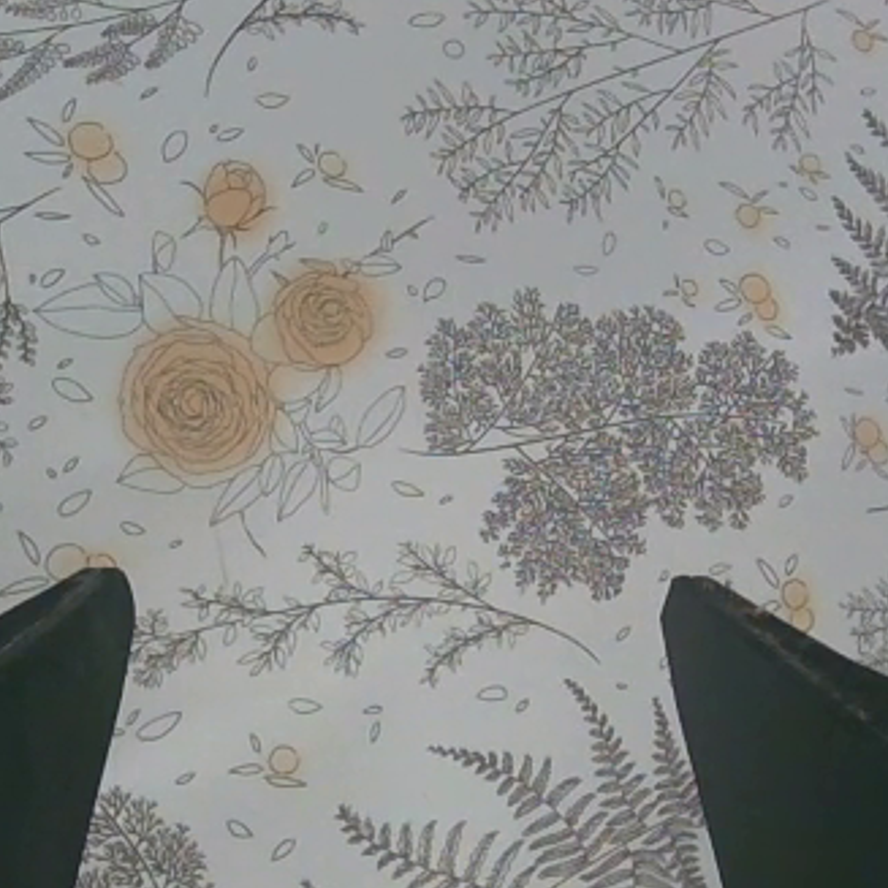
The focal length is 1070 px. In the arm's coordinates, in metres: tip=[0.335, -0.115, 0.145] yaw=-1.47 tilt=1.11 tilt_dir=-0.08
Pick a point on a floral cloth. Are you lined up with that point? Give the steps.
Floral cloth: at (549, 215)
Where the gripper would land if it went straight down: (224, 636)
Offset right in the image ~ 0.090 m
Offset up in the image ~ 0.124 m
Image right, in the arm's axes = (cos(yaw), sin(yaw)) = (cos(-1.47), sin(-1.47)) = (0.101, -0.995)
Image up, in the arm's axes = (-sin(yaw), cos(yaw)) = (0.995, 0.101)
Move = offset right * image right + offset up * image up = 0.090 * (0.101, -0.995) + 0.124 * (0.995, 0.101) = (0.132, -0.077) m
New position = tip + move = (0.335, -0.115) + (0.132, -0.077) = (0.467, -0.192) m
Length of the move = sqrt(0.132**2 + (-0.077)**2) = 0.153 m
Lined up (within 0.02 m)? 0.153 >= 0.02, so no
